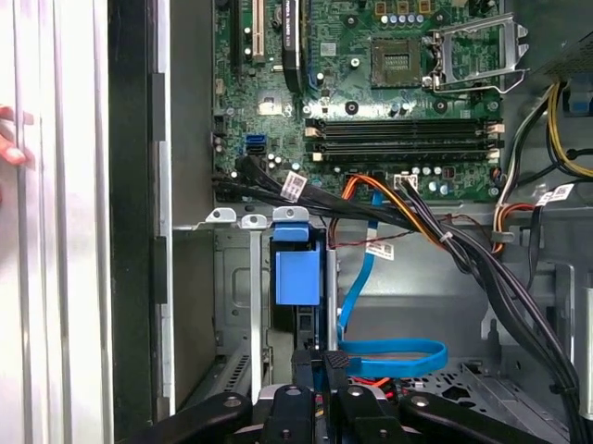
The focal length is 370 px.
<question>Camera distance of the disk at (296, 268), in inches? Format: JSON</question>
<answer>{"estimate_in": 7.1}</answer>
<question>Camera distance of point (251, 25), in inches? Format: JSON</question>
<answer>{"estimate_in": 12.4}</answer>
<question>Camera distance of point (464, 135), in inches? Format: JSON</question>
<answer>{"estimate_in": 12.0}</answer>
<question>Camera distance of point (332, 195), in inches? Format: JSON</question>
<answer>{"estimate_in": 9.8}</answer>
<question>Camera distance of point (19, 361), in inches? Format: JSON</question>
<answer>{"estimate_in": 14.1}</answer>
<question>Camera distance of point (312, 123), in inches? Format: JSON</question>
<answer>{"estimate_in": 11.9}</answer>
